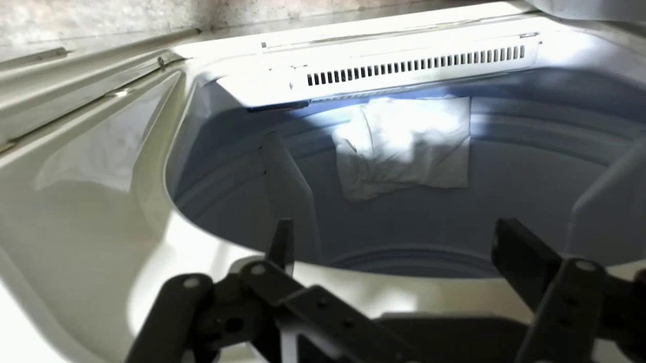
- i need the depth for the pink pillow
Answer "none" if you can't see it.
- none
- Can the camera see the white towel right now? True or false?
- true
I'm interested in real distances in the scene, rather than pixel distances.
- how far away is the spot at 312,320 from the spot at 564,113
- 0.664 m
